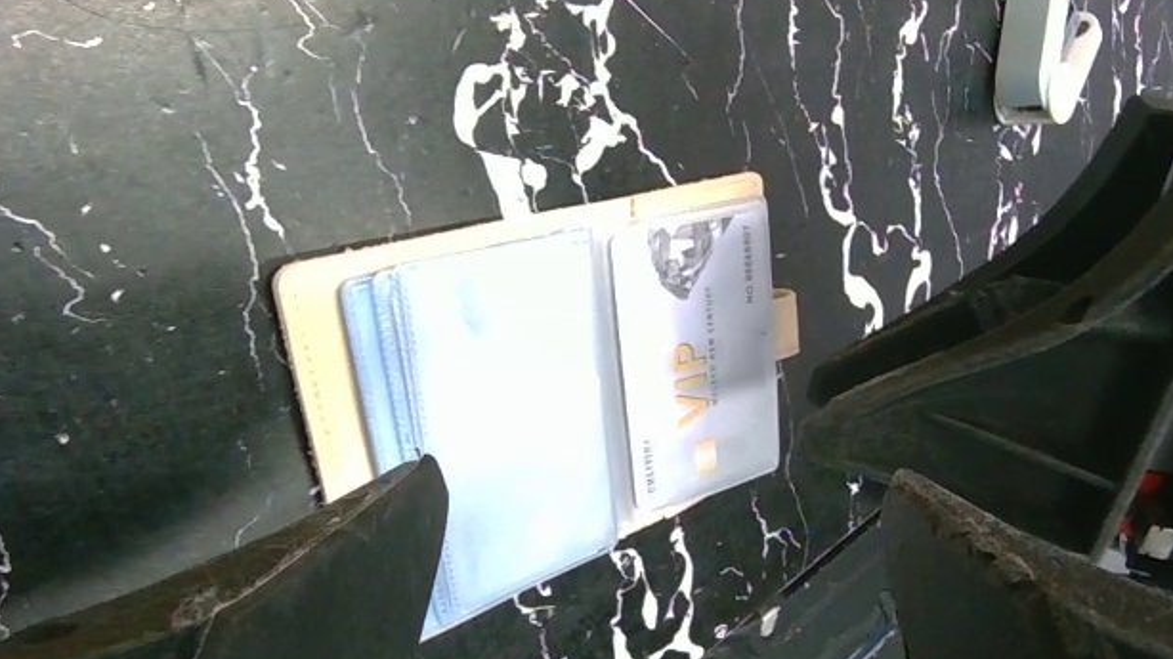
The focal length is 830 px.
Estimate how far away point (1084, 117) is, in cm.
45.1
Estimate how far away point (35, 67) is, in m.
0.145
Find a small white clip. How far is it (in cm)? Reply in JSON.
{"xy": [1045, 35], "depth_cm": 35.4}
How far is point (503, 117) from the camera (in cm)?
21.0
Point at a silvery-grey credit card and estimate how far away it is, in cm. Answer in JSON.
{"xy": [692, 276], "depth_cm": 24.9}
